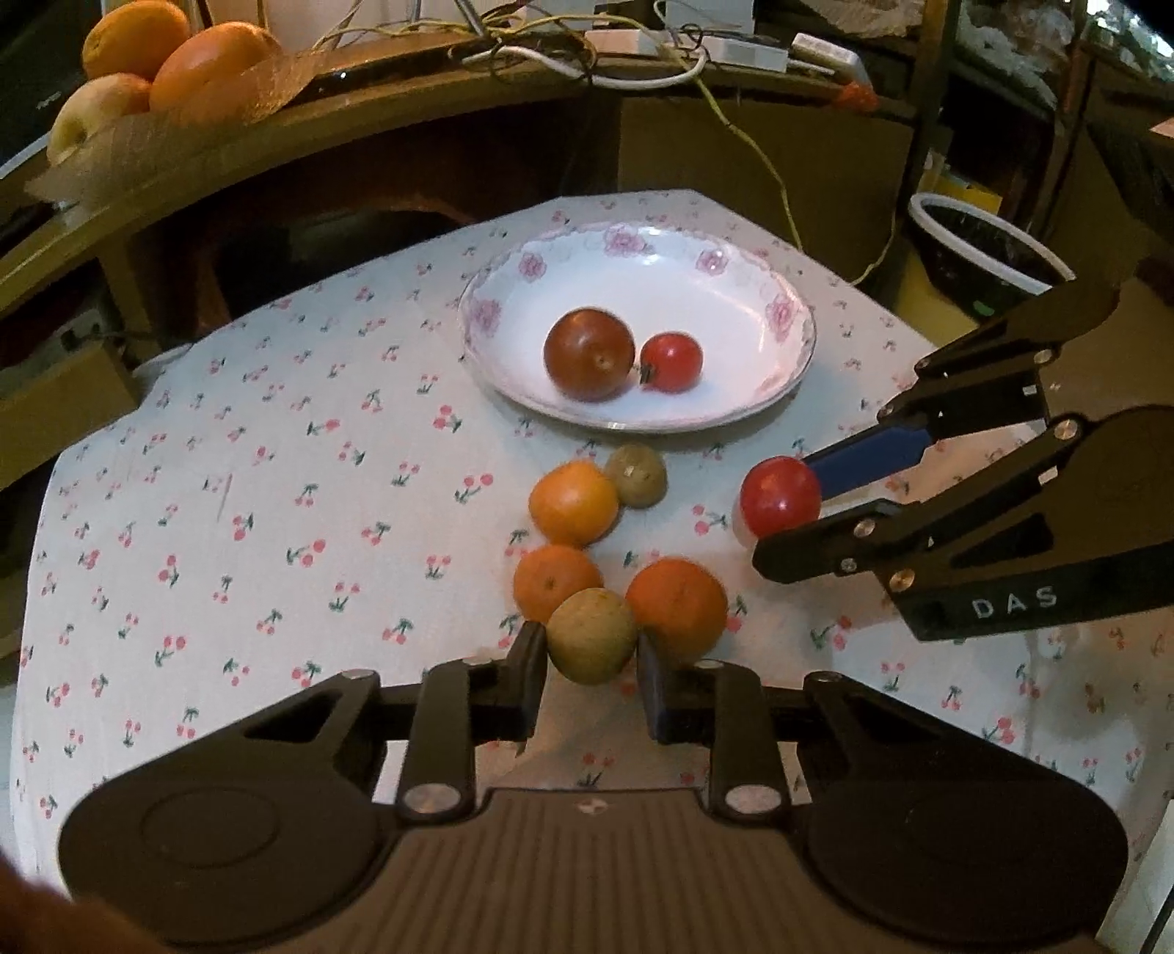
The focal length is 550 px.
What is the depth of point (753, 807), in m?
0.057
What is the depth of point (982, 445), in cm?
24.9
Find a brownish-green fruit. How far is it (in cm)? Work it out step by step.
Pixel: (636, 475)
Edge pixels: (622, 446), (655, 504)
Size in pixels = √((655 − 622)² + (504 − 446)²) = 67 px
Actual size ≈ 2.7 cm
Distance from the camera = focal length × actual size / size in pixels = 550 × 2.7 / 67 = 22.2 cm
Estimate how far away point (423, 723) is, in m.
0.082
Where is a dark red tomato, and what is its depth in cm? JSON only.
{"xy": [588, 354], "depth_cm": 23.5}
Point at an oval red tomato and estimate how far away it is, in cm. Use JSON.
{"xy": [779, 497], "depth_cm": 17.6}
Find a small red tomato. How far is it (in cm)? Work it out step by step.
Pixel: (670, 360)
Edge pixels: (640, 363), (703, 363)
Size in pixels = 703 − 640 = 63 px
Actual size ≈ 3.0 cm
Distance from the camera = focal length × actual size / size in pixels = 550 × 3.0 / 63 = 26.2 cm
